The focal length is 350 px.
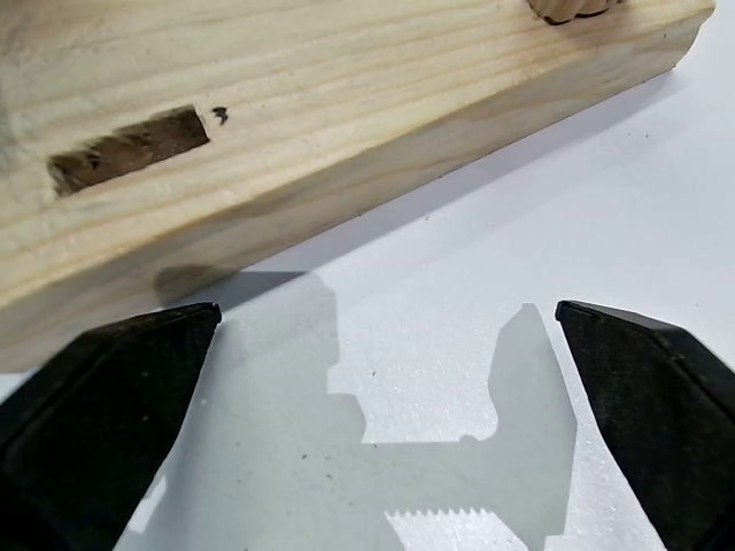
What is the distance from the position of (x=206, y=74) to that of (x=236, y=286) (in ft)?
0.195

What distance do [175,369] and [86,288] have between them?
2.8 cm

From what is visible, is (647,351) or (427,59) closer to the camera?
(647,351)

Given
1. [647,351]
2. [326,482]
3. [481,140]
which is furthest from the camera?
[481,140]

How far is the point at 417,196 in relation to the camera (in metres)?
0.129

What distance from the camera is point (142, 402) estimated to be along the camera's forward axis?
6.9 cm

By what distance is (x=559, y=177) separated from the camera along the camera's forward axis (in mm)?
137

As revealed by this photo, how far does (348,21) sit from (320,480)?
13.5 centimetres

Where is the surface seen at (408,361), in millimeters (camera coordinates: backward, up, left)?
(-107, -21, -9)

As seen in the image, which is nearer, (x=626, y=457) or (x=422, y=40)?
(x=626, y=457)

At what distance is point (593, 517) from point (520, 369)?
42 mm

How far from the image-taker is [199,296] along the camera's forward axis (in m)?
0.109

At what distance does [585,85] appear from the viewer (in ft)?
0.431

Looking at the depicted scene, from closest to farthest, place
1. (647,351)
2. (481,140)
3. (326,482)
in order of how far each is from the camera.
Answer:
(647,351) → (326,482) → (481,140)

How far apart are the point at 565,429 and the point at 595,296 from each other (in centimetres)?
4.7

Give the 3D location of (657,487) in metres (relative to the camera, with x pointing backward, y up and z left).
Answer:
(-0.065, -0.036, -0.052)

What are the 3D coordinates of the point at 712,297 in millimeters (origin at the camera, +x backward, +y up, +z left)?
(-123, -2, -118)

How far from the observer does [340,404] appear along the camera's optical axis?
3.99 inches

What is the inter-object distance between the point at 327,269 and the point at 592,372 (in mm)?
80

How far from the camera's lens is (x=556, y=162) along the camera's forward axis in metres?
0.140

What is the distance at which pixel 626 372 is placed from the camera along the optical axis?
7.2 cm

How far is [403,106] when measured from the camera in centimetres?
9.9

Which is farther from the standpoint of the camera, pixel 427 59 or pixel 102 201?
pixel 427 59
